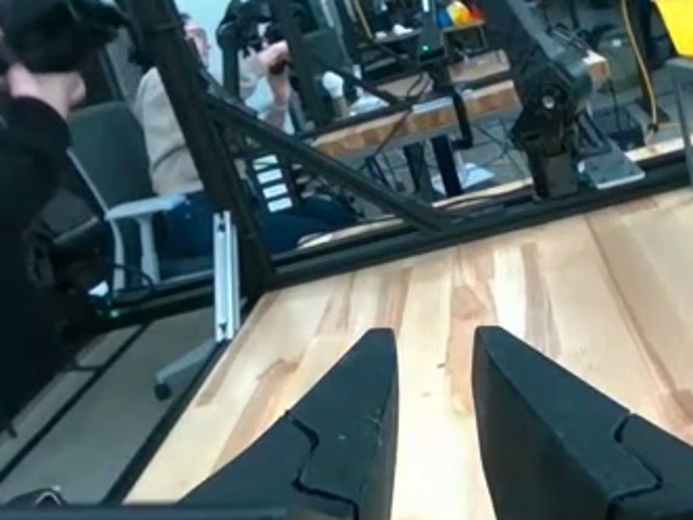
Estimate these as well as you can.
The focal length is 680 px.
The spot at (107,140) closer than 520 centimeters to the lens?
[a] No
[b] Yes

[b] Yes

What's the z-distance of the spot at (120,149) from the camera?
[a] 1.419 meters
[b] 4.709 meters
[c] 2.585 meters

[c] 2.585 meters

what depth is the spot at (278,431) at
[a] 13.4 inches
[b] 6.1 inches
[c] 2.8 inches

[c] 2.8 inches

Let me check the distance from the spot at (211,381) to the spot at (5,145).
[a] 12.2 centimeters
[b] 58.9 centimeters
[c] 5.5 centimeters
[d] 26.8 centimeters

[d] 26.8 centimeters

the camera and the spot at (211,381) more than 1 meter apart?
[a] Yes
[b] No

[b] No

